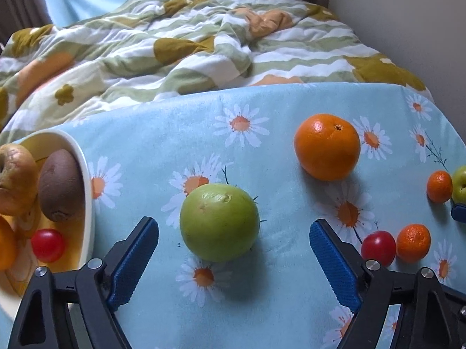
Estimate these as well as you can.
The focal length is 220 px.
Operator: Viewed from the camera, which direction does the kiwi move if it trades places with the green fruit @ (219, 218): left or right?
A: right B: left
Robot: A
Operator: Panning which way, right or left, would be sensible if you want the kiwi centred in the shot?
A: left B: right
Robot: A
